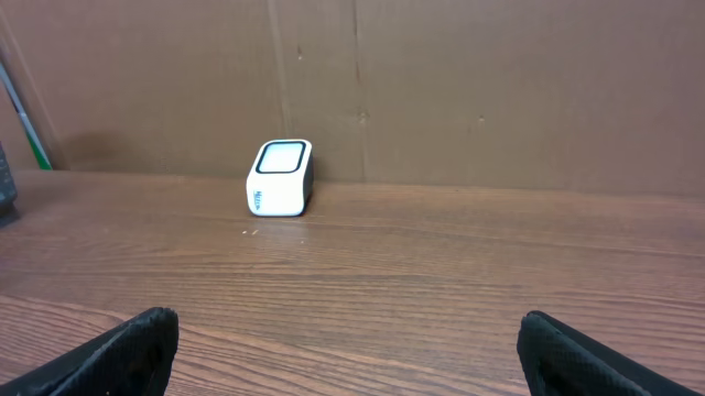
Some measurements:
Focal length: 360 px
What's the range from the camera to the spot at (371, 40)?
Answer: Around 0.560m.
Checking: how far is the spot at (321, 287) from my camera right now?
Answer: Around 0.397m.
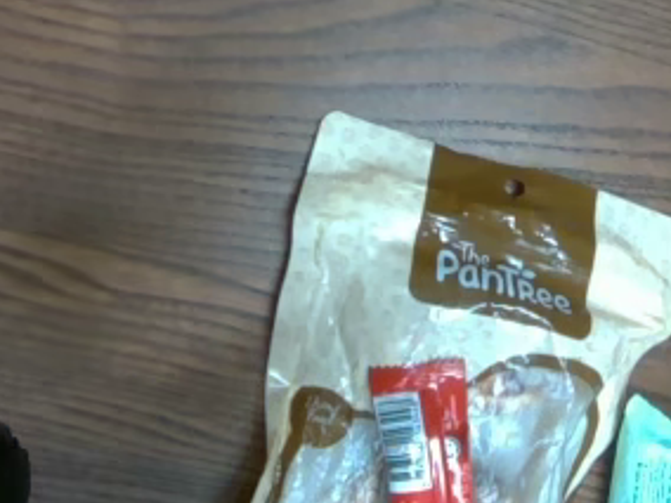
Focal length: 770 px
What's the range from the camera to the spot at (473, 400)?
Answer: Around 0.270m.
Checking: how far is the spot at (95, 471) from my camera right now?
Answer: Around 0.283m.
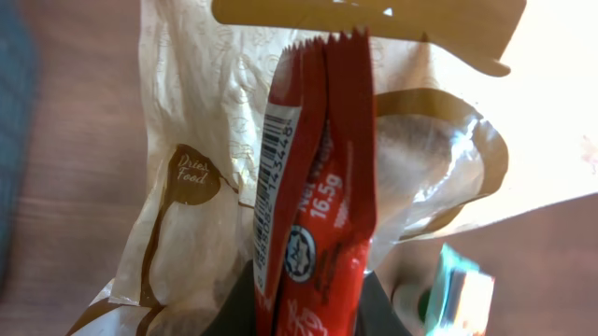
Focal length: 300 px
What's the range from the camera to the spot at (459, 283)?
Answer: Around 0.416m.
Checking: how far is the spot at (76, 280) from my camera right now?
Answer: Around 0.340m.
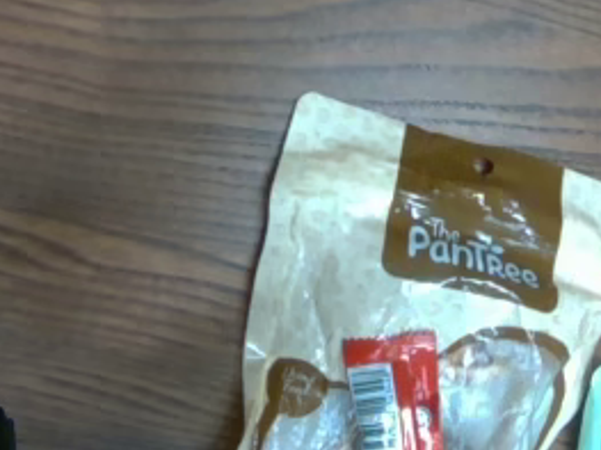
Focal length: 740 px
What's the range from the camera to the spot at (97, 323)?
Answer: Around 0.283m.
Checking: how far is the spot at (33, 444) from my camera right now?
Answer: Around 0.283m.
